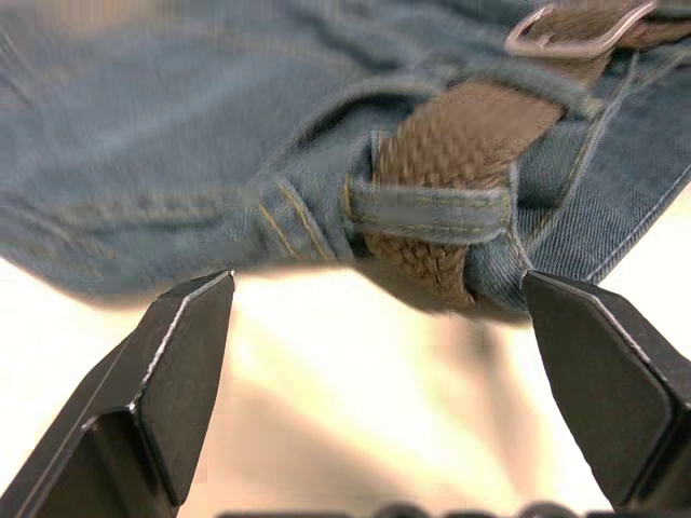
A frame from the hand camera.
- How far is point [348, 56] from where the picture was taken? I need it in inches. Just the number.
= 8.4
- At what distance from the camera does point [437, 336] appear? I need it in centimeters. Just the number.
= 12.9
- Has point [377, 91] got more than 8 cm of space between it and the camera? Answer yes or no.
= yes
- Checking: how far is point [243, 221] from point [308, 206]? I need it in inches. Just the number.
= 0.8
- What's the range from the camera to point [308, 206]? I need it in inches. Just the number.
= 4.8
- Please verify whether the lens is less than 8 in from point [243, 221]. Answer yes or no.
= yes
